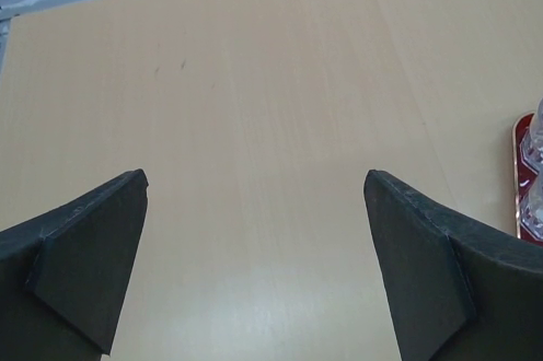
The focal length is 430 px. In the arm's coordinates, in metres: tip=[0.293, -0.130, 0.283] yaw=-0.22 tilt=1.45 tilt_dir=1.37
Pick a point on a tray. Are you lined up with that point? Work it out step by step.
Tray: at (519, 156)
Spot straight below the gripper: (306, 310)
Error right in the picture ≈ 0.208 m
Error up in the picture ≈ 0.125 m
Picture right, in the arm's axes = (cos(yaw), sin(yaw)) = (cos(-0.22), sin(-0.22)) = (0.976, -0.218)
Picture up, in the arm's axes = (-sin(yaw), cos(yaw)) = (0.218, 0.976)
Move = error right × picture right + error up × picture up = 0.208 × (0.976, -0.218) + 0.125 × (0.218, 0.976) = (0.230, 0.077) m
New position = tip + move = (0.293, -0.130) + (0.230, 0.077) = (0.523, -0.053) m
Length of the move = √(0.230² + 0.077²) = 0.243 m
Lined up (within 0.02 m)? 0.243 ≥ 0.02, so no
